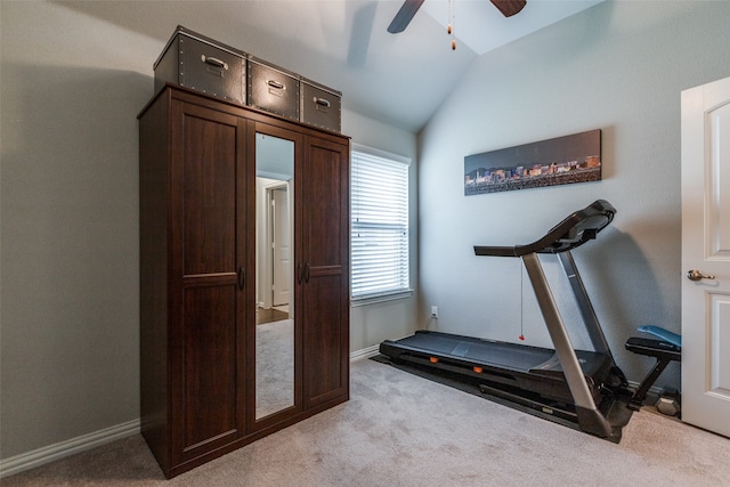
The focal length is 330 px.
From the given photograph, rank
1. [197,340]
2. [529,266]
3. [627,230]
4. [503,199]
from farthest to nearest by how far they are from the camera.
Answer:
[503,199], [627,230], [529,266], [197,340]

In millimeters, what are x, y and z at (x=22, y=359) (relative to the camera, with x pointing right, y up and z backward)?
(-1793, -609, -1749)

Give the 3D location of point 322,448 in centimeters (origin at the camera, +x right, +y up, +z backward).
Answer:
(-25, -118, -192)

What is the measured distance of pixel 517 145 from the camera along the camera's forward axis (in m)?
3.23

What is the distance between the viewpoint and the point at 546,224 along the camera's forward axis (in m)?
3.07

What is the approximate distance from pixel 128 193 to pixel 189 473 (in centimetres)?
162

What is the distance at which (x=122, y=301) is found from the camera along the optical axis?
2035mm

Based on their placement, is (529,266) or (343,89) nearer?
(529,266)

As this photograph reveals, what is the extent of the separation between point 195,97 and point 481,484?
243 centimetres

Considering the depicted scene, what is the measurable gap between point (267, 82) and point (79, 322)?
1779 millimetres

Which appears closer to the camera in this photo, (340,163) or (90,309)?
(90,309)

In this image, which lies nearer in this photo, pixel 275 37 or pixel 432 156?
pixel 275 37

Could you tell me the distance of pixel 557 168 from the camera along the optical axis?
2969mm

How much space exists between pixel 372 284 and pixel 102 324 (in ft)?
7.61

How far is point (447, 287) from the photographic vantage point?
379cm

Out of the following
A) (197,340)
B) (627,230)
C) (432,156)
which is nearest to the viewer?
(197,340)

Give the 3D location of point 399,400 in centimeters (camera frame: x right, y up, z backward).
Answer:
(26, -119, -252)

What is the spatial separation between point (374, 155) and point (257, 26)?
1.62 metres

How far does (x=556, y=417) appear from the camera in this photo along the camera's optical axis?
7.33ft

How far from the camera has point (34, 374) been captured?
1.78 meters

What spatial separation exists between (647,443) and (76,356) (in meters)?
3.32

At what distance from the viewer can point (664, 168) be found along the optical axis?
8.17ft

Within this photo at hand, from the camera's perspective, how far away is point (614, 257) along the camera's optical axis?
272 cm
